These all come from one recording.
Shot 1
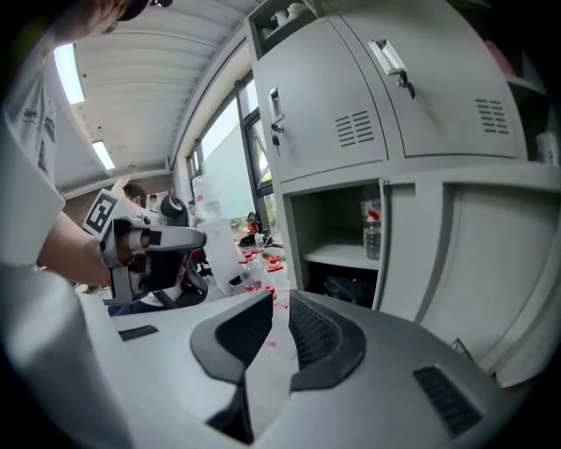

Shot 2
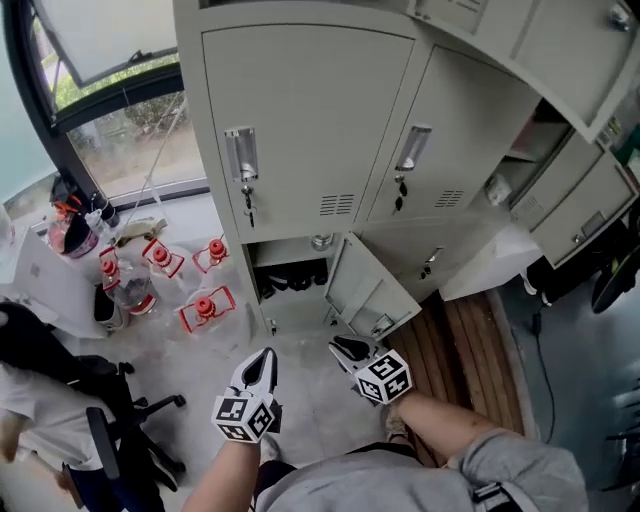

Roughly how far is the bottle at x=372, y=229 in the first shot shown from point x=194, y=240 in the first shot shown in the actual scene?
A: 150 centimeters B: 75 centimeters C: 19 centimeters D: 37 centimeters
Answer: D
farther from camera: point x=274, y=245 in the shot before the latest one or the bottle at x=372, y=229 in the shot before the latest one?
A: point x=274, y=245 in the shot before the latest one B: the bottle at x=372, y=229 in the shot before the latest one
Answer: A
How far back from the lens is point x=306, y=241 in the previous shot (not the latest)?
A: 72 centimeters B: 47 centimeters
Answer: B
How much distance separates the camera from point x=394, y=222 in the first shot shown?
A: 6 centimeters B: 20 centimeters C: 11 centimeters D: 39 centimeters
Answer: B
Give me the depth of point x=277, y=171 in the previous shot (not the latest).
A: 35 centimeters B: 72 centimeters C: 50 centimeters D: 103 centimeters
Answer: A
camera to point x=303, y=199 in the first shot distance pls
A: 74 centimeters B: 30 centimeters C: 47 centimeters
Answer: C
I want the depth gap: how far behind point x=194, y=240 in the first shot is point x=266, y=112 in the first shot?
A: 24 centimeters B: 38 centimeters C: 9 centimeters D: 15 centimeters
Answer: D
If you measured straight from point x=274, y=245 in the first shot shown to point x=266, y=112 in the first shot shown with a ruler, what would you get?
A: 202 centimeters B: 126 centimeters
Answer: B
